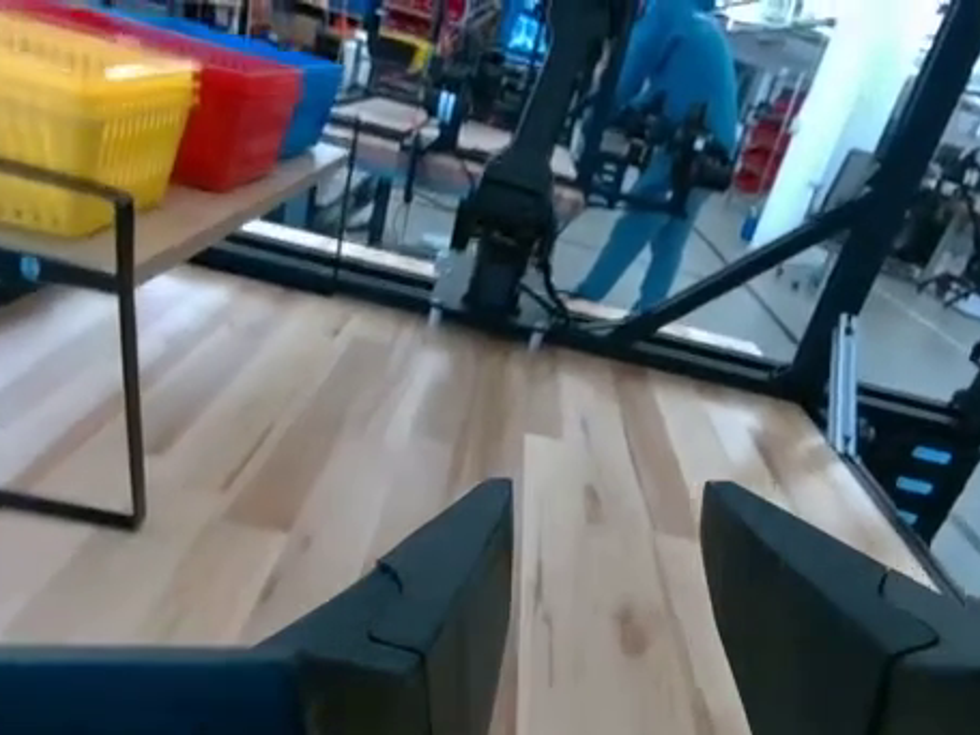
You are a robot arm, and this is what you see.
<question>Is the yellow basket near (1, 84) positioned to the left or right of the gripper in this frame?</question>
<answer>left</answer>
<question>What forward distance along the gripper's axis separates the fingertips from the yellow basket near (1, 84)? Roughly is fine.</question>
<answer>19 cm</answer>
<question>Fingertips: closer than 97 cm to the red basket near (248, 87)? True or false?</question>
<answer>true</answer>
